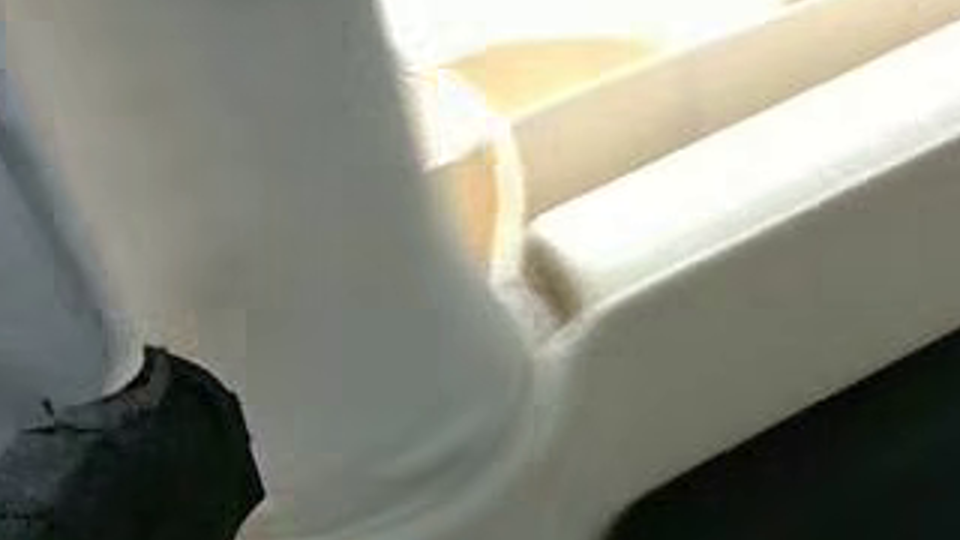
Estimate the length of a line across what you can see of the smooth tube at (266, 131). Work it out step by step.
Physical size ≈ 3.6 cm
Endpoints: (77, 202), (397, 83)
Size in pixels = √((397 − 77)² + (202 − 83)²) = 341 px
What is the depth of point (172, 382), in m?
0.093
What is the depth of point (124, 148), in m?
0.121
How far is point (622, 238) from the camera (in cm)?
15.5
